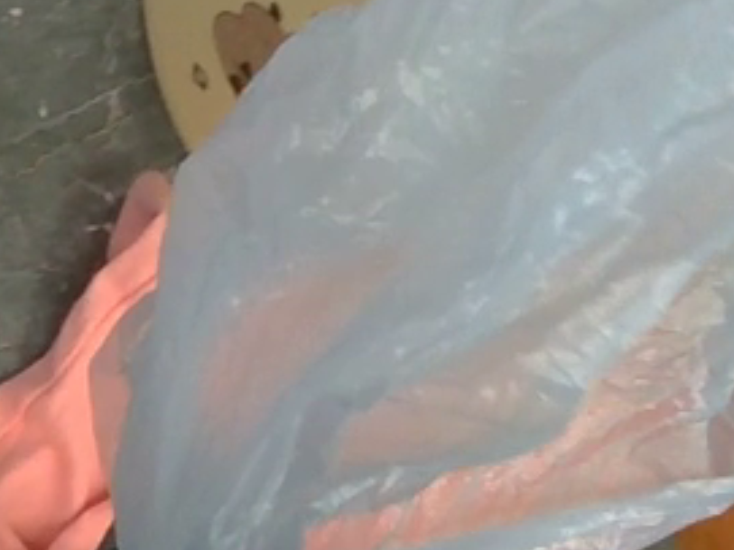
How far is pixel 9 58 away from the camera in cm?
36.9

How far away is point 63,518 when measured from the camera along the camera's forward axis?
35.2 centimetres

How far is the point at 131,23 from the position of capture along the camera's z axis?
0.396m

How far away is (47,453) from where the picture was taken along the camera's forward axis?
0.353 meters

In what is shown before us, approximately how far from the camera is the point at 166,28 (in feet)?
1.216

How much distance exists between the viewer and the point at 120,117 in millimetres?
390

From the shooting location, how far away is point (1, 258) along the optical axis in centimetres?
36.3
